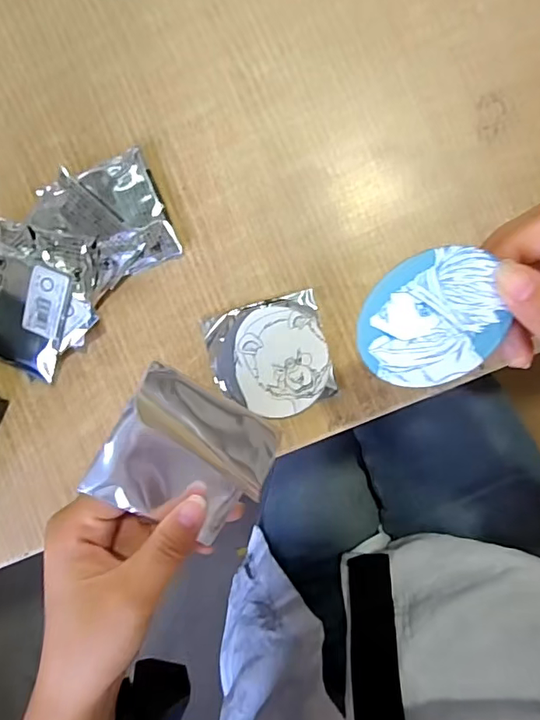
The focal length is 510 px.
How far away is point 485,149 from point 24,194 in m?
0.277

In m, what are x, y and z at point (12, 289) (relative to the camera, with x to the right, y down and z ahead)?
(-0.146, -0.040, 0.288)

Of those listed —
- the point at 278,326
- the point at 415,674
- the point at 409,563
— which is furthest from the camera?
the point at 409,563

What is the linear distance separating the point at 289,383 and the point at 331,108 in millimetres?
164

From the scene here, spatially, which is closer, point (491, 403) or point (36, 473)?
point (36, 473)

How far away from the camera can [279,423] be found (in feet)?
0.990

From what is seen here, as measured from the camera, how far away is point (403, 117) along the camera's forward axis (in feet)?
0.974

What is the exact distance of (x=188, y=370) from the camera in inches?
11.98

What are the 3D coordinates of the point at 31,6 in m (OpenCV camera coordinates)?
(-0.145, -0.215, 0.309)

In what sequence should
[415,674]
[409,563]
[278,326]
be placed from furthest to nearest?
1. [409,563]
2. [415,674]
3. [278,326]

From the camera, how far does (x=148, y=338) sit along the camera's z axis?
30.8 cm

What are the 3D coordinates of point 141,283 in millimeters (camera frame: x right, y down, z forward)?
(-78, -46, 308)

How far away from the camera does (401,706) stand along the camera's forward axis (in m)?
0.330

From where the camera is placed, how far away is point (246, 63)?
30.2 cm

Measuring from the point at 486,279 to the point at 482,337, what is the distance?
2.6 cm

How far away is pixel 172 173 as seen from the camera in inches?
12.02

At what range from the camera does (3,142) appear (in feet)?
1.023

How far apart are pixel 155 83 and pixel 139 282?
121 mm

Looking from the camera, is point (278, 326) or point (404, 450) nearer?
point (278, 326)

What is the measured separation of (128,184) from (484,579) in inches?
14.33

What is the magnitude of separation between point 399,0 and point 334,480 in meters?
0.363

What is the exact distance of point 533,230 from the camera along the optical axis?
0.189 meters

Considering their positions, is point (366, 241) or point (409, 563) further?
point (409, 563)
